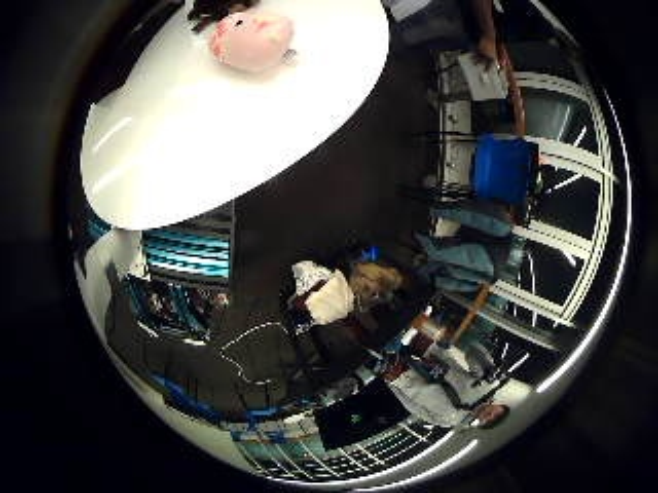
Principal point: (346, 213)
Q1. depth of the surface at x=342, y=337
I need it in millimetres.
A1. That's 1346 mm.

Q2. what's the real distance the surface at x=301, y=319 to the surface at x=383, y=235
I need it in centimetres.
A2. roughly 108.2 cm

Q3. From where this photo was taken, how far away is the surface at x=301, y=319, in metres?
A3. 0.944 m, roughly.

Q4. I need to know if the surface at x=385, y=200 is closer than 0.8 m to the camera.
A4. No.

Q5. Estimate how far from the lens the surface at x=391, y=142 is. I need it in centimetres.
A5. 133.3 cm, roughly.

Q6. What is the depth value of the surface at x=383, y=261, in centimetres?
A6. I'd say 99.6 cm.

